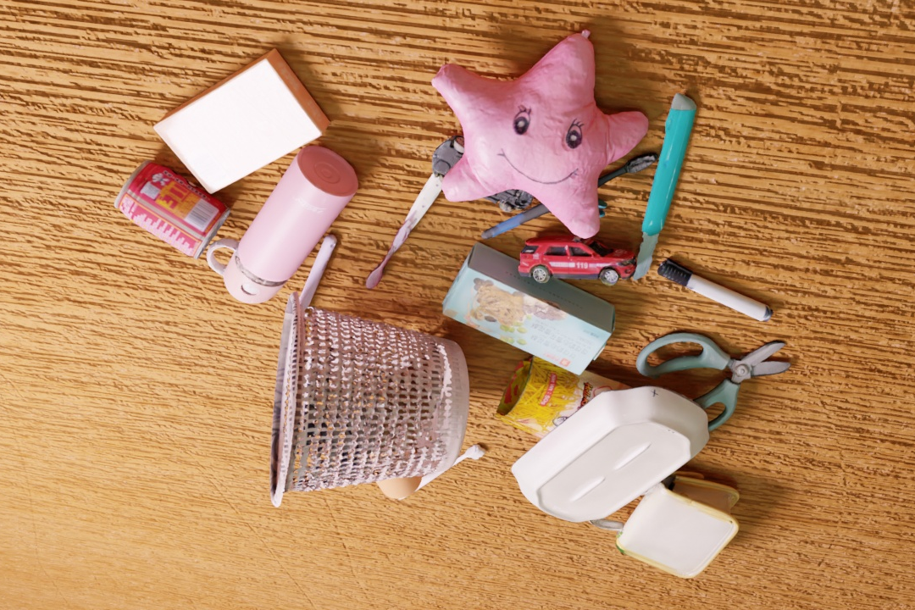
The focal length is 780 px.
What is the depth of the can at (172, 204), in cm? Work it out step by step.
Edges: (128, 180), (214, 236)
True size ≈ 10.7 cm
Size in pixels = √((214 − 128)² + (236 − 180)²) = 103 px
Distance from the camera = focal length × true size ÷ size in pixels = 780 × 10.7 ÷ 103 = 81.0 cm
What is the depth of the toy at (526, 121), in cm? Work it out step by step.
Edges: (459, 122), (649, 122)
True size ≈ 16.7 cm
Size in pixels = 649 − 459 = 190 px
Distance from the camera = focal length × true size ÷ size in pixels = 780 × 16.7 ÷ 190 = 68.6 cm
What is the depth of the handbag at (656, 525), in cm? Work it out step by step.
Edges: (623, 554), (736, 489)
True size ≈ 17.3 cm
Size in pixels = √((736 − 623)² + (554 − 489)²) = 130 px
Distance from the camera = focal length × true size ÷ size in pixels = 780 × 17.3 ÷ 130 = 103.8 cm
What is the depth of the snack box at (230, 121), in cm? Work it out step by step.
Edges: (180, 161), (304, 86)
True size ≈ 14.1 cm
Size in pixels = √((304 − 180)² + (161 − 86)²) = 145 px
Distance from the camera = focal length × true size ÷ size in pixels = 780 × 14.1 ÷ 145 = 75.8 cm
